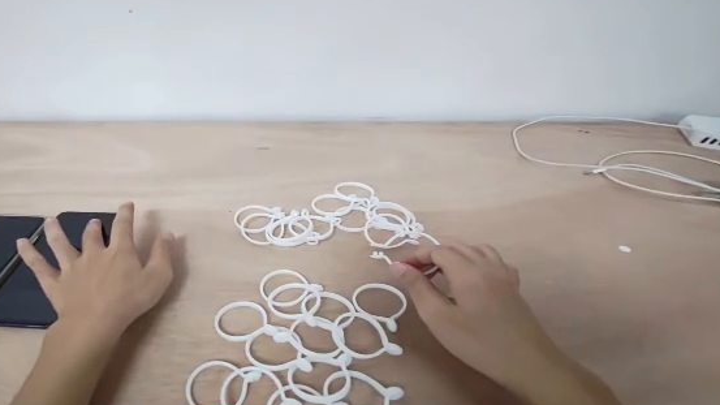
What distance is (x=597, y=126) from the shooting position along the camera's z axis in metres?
0.686

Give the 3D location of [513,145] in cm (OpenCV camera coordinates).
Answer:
(19.7, -10.6, 62.1)

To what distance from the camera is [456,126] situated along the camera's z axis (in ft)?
2.098

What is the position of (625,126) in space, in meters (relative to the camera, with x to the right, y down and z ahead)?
(0.361, -0.149, 0.691)

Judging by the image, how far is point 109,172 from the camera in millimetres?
459

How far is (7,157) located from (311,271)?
1.576 feet

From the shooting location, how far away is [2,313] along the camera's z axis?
28.5 cm

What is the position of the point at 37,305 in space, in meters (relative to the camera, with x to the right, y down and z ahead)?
(-0.274, 0.120, 0.297)

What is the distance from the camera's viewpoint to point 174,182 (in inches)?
18.19

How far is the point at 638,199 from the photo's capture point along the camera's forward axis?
0.547 m

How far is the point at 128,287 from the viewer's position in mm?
288

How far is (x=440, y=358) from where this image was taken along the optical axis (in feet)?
1.105

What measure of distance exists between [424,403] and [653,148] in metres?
0.547

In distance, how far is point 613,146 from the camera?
641 millimetres

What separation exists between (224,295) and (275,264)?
6.1 cm
